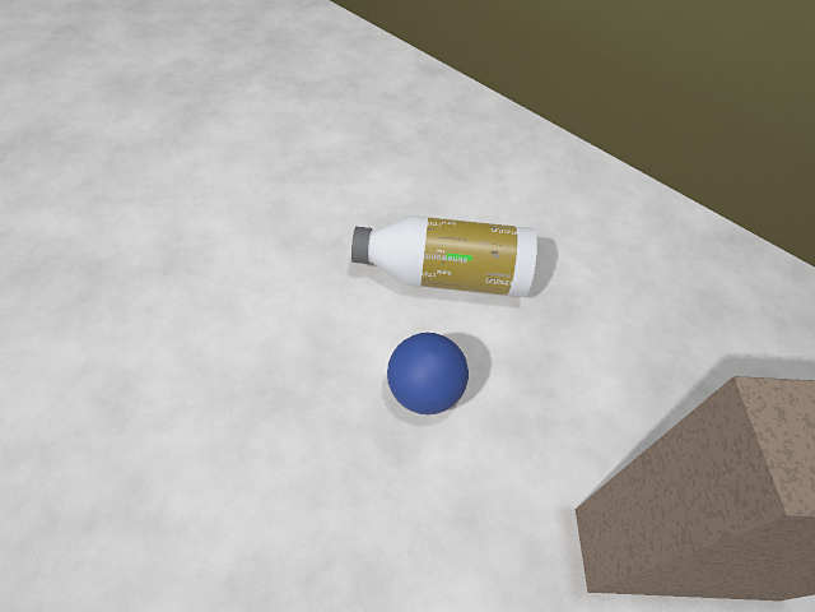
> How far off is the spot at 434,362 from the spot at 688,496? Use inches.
6.3
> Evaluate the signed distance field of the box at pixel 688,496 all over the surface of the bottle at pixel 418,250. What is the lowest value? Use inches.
6.3
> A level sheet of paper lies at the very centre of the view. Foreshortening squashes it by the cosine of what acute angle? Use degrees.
36
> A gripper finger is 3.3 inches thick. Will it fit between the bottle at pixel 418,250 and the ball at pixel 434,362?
No.
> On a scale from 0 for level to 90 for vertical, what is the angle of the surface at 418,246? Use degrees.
35
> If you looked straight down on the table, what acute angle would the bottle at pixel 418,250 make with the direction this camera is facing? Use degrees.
88
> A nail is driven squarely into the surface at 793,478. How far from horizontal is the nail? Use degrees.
90
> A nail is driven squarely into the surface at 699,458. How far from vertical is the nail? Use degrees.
90
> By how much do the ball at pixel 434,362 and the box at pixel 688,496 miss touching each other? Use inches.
3.9
